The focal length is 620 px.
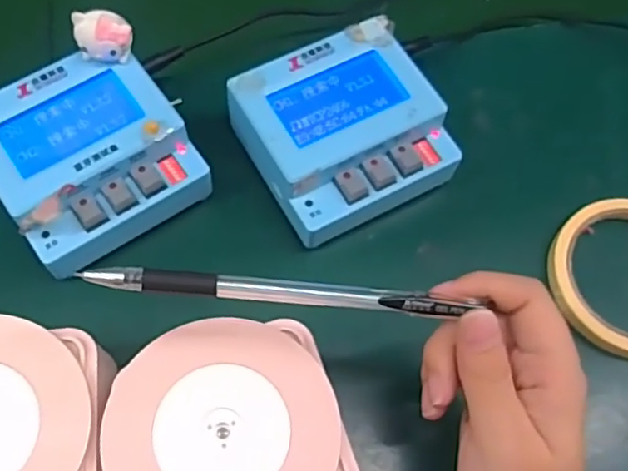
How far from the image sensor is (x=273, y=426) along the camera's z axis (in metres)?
0.268

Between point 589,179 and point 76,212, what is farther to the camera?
point 589,179

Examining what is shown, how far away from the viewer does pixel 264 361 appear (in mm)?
280

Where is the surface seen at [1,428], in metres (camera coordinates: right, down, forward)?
(-0.136, 0.084, 0.261)

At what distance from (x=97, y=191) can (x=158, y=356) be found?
0.104m

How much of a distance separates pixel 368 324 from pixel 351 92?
132mm

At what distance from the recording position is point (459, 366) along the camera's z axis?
0.245 metres

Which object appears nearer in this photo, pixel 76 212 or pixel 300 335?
pixel 300 335

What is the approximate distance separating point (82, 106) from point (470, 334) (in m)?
0.237

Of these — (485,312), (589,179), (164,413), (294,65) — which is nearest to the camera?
(485,312)

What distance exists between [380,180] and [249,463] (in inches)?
6.49

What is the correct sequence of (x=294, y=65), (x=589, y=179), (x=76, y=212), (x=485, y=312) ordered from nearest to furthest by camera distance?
(x=485, y=312) < (x=76, y=212) < (x=294, y=65) < (x=589, y=179)

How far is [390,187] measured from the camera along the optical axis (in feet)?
1.135

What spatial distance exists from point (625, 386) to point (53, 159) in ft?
1.080

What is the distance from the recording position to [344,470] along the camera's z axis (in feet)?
0.869

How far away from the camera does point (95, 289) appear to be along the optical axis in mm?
404

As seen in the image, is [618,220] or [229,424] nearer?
[229,424]

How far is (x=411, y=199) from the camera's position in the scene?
0.373 m

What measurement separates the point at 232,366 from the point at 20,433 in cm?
9.5

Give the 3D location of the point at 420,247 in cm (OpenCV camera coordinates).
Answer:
(6.1, 0.7, 36.0)

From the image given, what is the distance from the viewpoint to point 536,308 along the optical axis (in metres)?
0.243

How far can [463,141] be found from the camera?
15.64 inches

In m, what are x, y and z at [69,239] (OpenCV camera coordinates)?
(-0.128, 0.002, 0.322)
